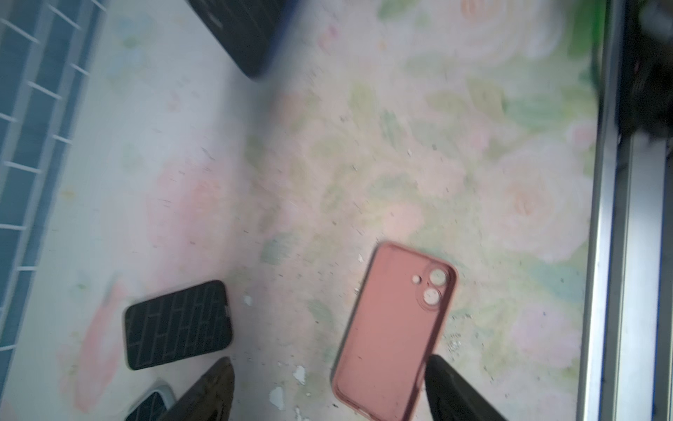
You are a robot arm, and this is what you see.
Give me the depth of the spot at pixel (194, 362).
27.8 cm.

Of the two, the spot at pixel (239, 113) and the spot at pixel (498, 97), which is closest to the camera?
The spot at pixel (498, 97).

What is the distance between the camera and the spot at pixel (124, 207)?
34.3 cm.

